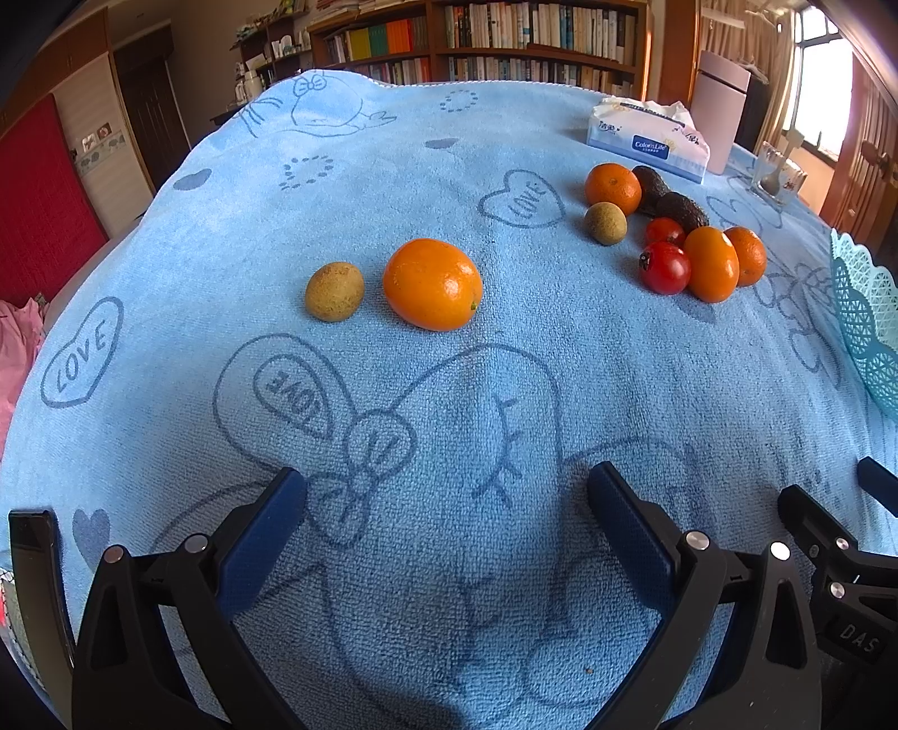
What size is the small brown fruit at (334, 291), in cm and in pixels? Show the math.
Physical size ≈ 2.7 cm
Opposite edges: (334, 261), (334, 322)
Size in the image = 322 - 261 = 61 px
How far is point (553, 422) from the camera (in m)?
0.12
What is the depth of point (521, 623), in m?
0.08
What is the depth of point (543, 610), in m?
0.08
